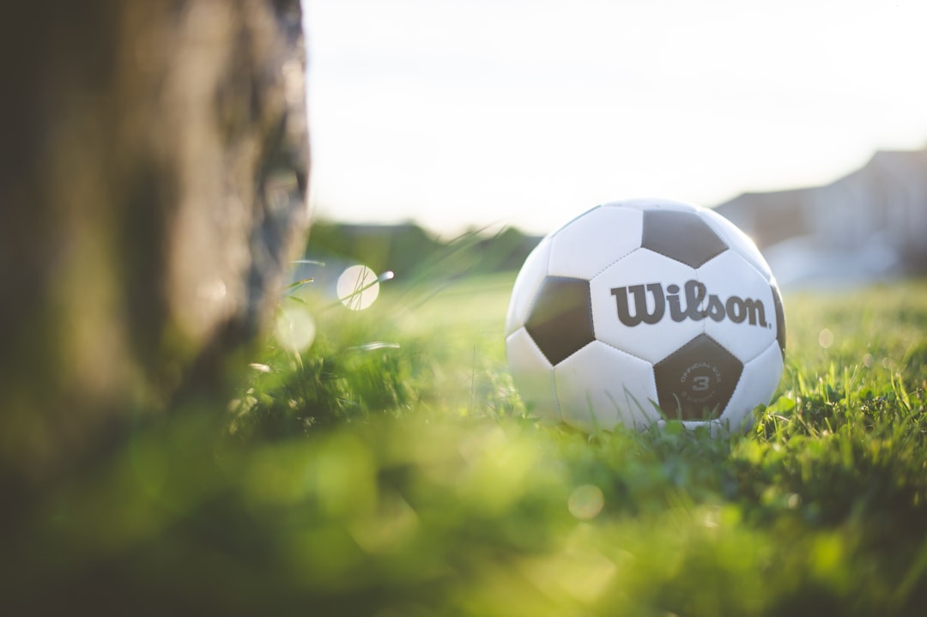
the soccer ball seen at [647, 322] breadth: 18.5 centimeters
